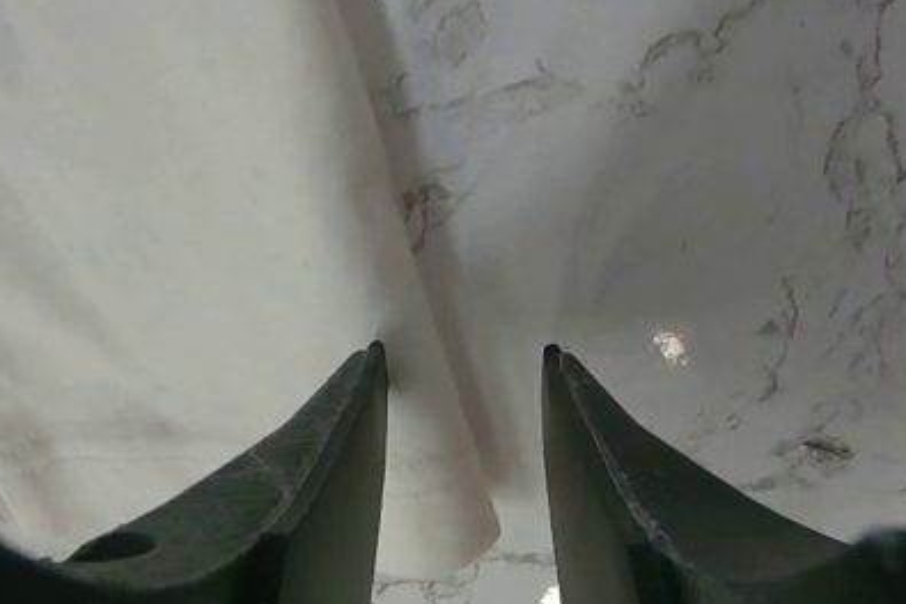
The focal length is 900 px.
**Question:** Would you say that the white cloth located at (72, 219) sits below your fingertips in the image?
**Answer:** no

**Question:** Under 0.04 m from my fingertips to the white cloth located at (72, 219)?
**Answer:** no

